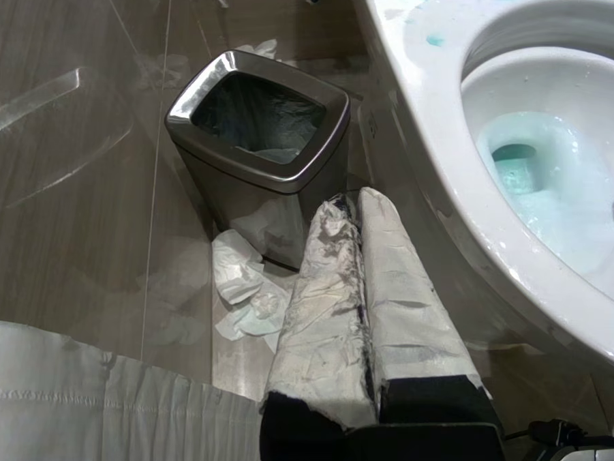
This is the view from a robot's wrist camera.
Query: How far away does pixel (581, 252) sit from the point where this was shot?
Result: 53.4 cm
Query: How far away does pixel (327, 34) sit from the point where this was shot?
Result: 101.7 cm
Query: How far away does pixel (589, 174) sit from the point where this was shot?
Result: 57.6 cm
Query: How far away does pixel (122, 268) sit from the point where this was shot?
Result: 44.0 cm
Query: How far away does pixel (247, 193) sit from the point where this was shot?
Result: 61.4 cm
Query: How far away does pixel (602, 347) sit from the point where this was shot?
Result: 33.0 cm
